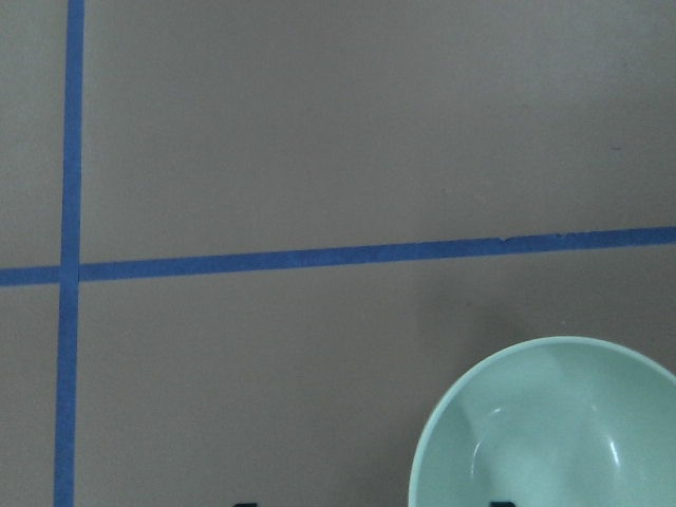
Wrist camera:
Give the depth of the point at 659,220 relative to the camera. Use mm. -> 256
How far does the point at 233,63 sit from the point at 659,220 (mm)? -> 240
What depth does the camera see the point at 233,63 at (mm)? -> 265
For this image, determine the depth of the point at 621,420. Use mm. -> 231
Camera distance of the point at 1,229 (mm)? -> 245
